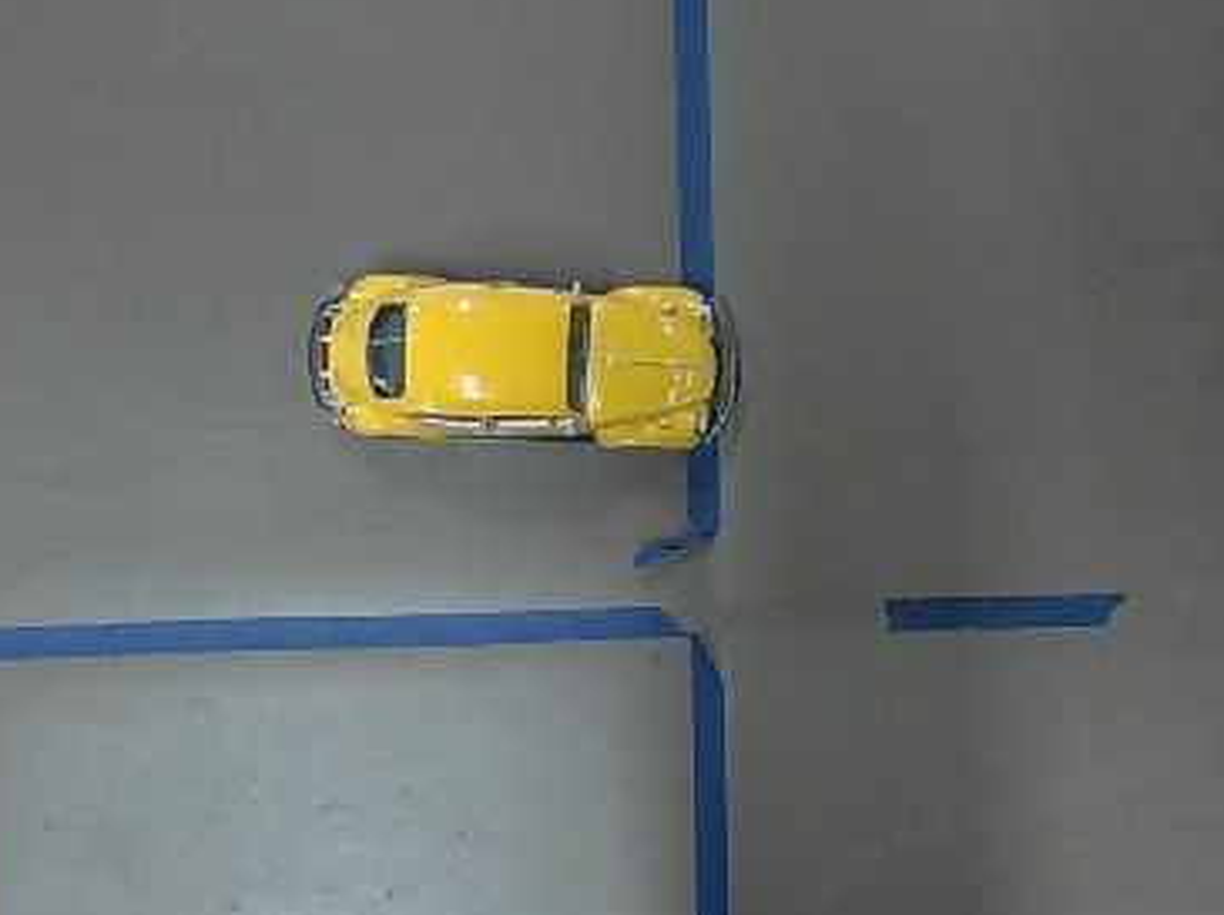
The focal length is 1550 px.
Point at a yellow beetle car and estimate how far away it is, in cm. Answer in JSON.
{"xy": [417, 356], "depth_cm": 44.0}
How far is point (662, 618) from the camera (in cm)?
48.7
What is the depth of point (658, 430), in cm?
45.8
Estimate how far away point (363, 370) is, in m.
0.45
